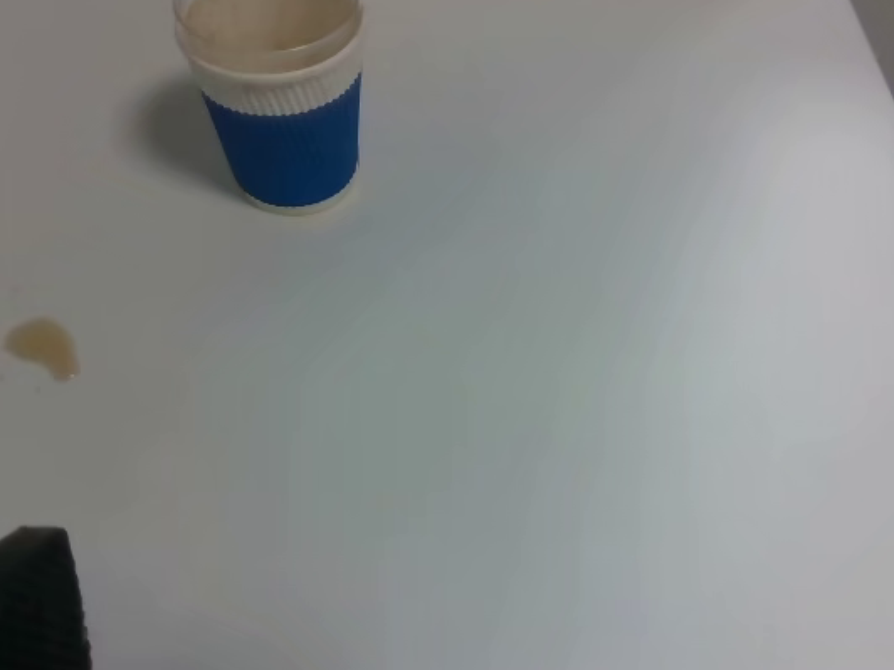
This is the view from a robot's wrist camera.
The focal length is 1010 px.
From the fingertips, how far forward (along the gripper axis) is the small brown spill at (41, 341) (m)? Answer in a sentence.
The fingertips would come level with the small brown spill at (41, 341) after a forward move of 0.286 m.
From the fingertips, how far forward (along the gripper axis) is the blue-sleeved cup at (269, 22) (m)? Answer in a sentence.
The fingertips would come level with the blue-sleeved cup at (269, 22) after a forward move of 0.362 m.
